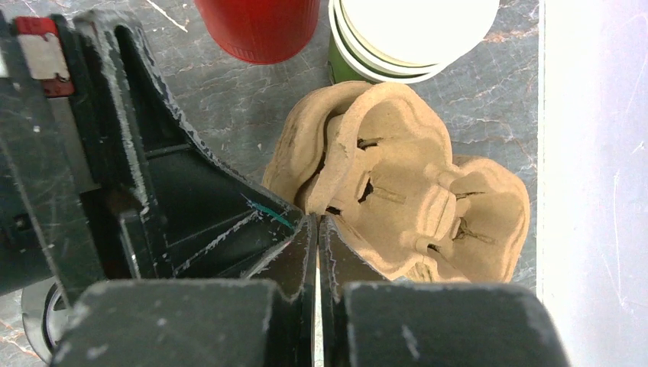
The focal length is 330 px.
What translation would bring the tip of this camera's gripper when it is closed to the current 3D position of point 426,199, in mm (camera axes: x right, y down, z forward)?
(63, -8, 46)

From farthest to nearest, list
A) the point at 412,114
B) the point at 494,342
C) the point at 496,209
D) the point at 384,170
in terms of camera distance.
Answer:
1. the point at 496,209
2. the point at 384,170
3. the point at 412,114
4. the point at 494,342

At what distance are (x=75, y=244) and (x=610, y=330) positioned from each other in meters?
0.424

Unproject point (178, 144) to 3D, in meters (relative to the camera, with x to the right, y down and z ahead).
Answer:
(-0.048, -0.013, 0.109)

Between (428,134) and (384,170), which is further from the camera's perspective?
(384,170)

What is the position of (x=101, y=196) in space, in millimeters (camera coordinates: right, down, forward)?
(-67, 4, 100)

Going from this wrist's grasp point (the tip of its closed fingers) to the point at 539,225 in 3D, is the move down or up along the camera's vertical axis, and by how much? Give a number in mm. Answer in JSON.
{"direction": "down", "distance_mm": 26}

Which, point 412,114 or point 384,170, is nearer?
point 412,114

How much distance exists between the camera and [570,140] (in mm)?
340

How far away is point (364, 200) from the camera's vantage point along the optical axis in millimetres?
218

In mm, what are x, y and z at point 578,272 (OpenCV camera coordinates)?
(269, 92, 344)

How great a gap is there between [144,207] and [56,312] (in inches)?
5.47

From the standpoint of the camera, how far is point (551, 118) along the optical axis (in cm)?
33.8

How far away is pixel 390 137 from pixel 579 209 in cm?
27.5

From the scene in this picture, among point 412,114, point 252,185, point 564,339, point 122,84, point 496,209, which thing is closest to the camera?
point 122,84

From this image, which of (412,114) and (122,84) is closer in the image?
(122,84)

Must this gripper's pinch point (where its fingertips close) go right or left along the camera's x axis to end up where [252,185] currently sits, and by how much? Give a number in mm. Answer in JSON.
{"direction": "left", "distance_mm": 27}

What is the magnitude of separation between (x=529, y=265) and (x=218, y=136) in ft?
1.107

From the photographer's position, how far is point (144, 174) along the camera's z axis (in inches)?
3.65

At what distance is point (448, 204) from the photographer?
0.199m

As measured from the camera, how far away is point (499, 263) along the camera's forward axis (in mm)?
242

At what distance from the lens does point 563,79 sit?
33.9 centimetres

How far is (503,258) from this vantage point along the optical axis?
242 mm

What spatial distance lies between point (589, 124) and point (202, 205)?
1.249 feet

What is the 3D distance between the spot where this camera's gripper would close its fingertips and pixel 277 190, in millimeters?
35

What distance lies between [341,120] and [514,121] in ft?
0.868

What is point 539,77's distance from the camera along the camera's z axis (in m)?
0.336
